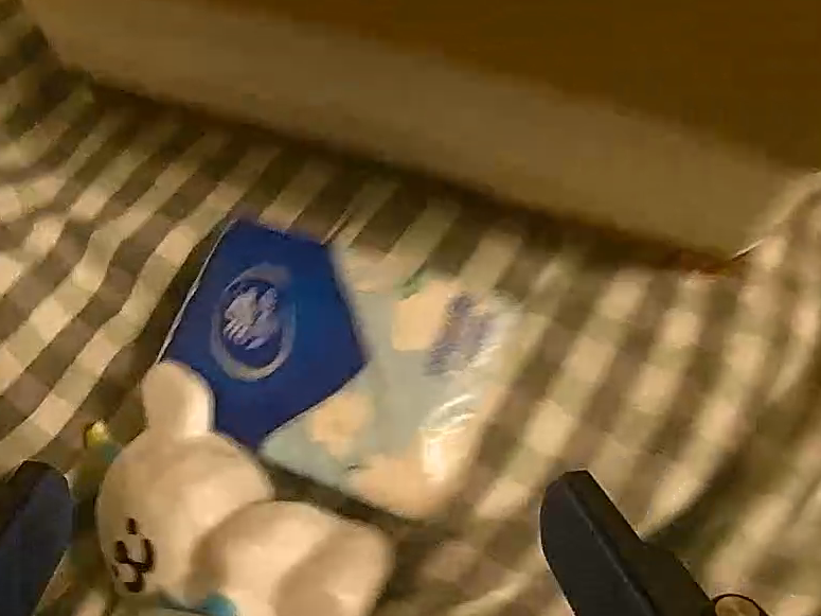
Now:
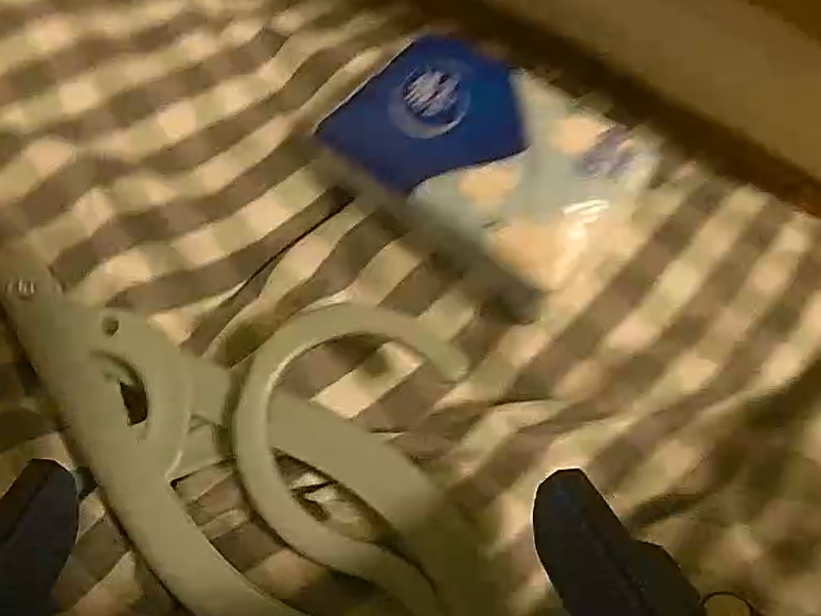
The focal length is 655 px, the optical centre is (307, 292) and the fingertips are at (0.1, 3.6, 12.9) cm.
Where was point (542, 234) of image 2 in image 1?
[407, 465]
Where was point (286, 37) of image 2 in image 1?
[90, 229]
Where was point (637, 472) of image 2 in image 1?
out of view
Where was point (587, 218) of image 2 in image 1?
[451, 422]
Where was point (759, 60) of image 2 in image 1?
[613, 156]
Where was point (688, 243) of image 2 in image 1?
[556, 376]
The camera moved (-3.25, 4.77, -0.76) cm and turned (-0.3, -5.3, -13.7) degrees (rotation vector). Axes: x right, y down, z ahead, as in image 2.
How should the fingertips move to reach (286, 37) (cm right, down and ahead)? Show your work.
In image 1: (90, 229)
Lens distortion: small
Corrected for the turn = (90, 229) rotated by (0.3, 5.3, 13.7) degrees = (176, 186)
Shift in y = 186 - 37 = 149 px
Pixels from centre = 186 - 292 = -106 px
Depth = (focal length · move down - pixels from centre · move ahead) / shift = (655 · 4.77 - (-106) · (-0.76)) / 149 = (3124.35 - 80.56) / 149 = 3043.79 / 149 = 20.4 cm
Right of the camera ≈ -0.7 cm
Down from the camera ≈ -8.4 cm
From the fingertips = (right, down, depth) - fingertips = (-0.7, -8.4, 20.4) - (0.1, 3.6, 12.9) = (-0.8, -12.0, 7.5) cm
If I closed now, would that point be between the fingertips? no
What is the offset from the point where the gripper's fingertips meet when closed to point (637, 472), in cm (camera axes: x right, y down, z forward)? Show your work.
In image 1: out of view, so can't triangulate
Depth by eye ≈ 13.1 cm
Right of the camera ≈ 7.5 cm
Down from the camera ≈ 4.1 cm
From the fingertips = (right, down, depth) - fingertips = (7.5, 4.1, 13.1) - (0.1, 3.6, 12.9) = (7.4, 0.5, 0.2) cm
If I closed now, would that point be between the fingertips? no
